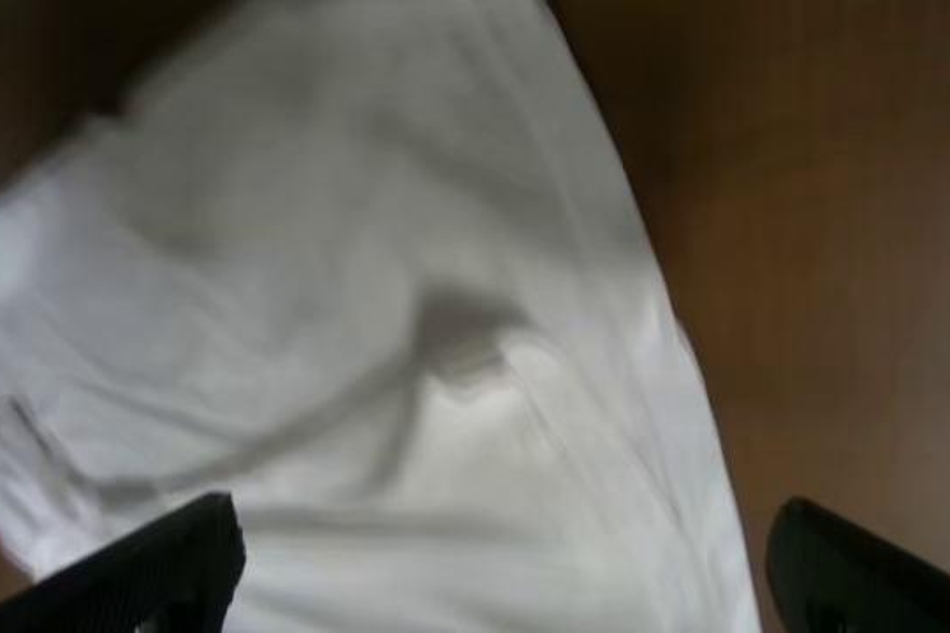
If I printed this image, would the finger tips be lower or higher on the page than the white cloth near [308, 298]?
Lower
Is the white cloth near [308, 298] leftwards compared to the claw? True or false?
True
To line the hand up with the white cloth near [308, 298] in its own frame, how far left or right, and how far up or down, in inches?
Left: 3.3 in, down: 0.9 in
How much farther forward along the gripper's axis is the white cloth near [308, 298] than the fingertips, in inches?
5.9 in
